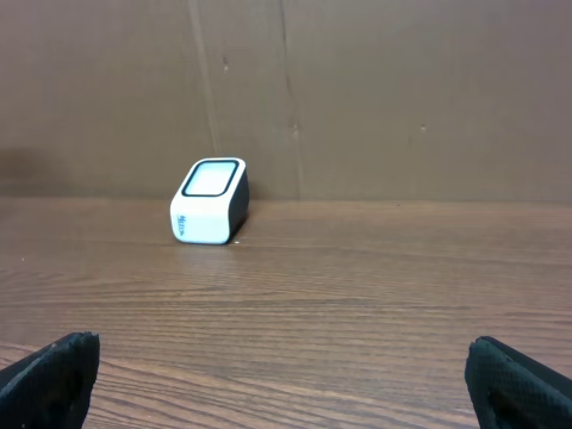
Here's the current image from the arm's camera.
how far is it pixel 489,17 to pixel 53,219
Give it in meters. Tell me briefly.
Looks like 0.743 m.

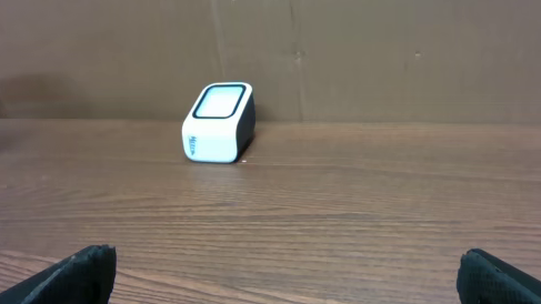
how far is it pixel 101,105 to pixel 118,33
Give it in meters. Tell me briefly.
Looks like 0.179 m.

